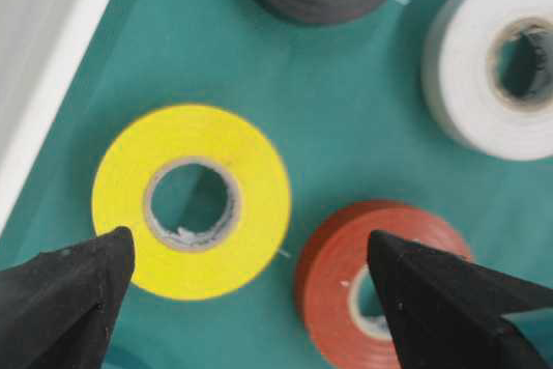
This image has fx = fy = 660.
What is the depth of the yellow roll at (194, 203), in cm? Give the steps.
Physical size ~ 7.5 cm
Edges: (134, 121), (250, 279)
Apparent size = sqrt((250 - 134)**2 + (279 - 121)**2) = 196 px
Distance from the camera = focal length * physical size / apparent size = 660 * 7.5 / 196 = 25.3 cm
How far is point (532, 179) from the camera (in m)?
0.29
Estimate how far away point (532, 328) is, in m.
0.09
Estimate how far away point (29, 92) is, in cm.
22.8
